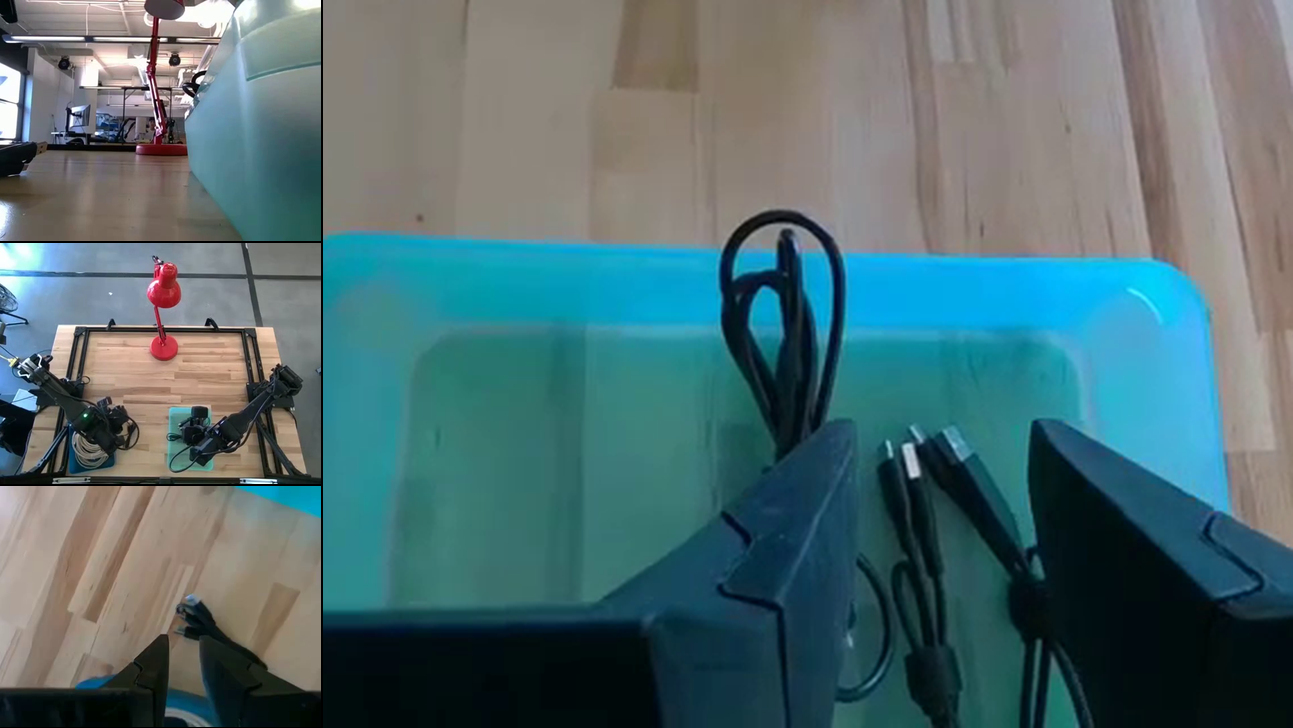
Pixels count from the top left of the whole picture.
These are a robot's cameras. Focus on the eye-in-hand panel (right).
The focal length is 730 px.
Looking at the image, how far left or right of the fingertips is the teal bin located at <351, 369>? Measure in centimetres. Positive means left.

+16.5

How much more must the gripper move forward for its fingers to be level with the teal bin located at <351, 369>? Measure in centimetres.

9.5

